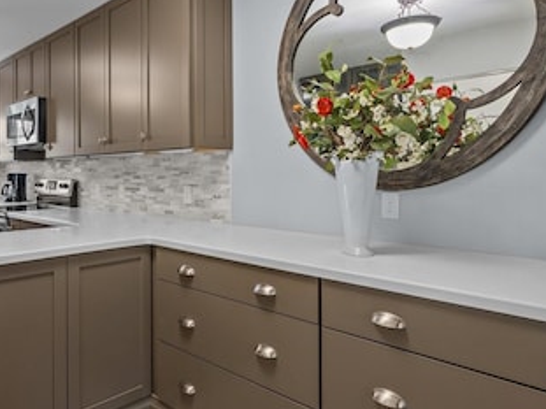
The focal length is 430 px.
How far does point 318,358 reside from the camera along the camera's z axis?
5.26 ft

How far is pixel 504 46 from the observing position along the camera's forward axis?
5.76ft

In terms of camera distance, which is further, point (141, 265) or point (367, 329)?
point (141, 265)

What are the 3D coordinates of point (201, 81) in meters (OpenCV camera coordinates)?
(-0.44, -0.73, 2.43)

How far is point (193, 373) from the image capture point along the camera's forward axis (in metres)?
2.01

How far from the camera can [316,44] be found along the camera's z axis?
2226 mm

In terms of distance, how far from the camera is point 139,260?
2.13 metres

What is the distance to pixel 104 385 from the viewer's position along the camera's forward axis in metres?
2.01

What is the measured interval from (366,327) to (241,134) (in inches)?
58.2

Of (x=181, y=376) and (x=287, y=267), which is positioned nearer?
(x=287, y=267)

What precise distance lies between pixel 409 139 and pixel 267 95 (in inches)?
40.9

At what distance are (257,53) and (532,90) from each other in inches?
54.4

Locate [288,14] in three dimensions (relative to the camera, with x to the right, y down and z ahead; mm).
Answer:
(64, -1055, 2325)

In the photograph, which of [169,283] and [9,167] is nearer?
[169,283]

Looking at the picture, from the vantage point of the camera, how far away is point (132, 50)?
269cm

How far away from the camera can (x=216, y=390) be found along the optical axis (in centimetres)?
192

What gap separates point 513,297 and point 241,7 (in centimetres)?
211

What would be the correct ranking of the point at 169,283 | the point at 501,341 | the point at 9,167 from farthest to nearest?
1. the point at 9,167
2. the point at 169,283
3. the point at 501,341

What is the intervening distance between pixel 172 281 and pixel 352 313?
0.93 m

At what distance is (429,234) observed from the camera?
6.53ft

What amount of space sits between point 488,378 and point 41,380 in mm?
1643

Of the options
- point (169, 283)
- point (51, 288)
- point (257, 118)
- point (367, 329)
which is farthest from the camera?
point (257, 118)

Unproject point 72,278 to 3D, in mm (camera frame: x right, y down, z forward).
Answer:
(-914, 326, 1840)
